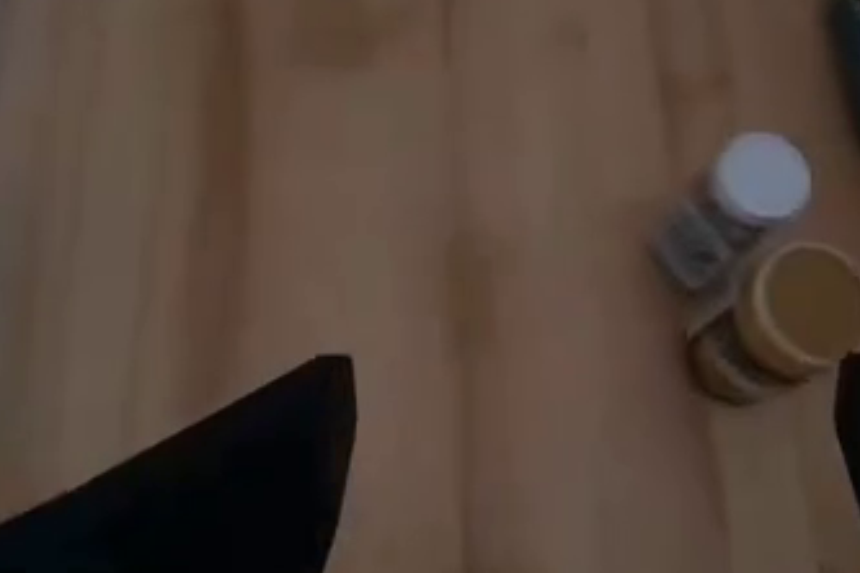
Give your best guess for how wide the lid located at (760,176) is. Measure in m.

0.048

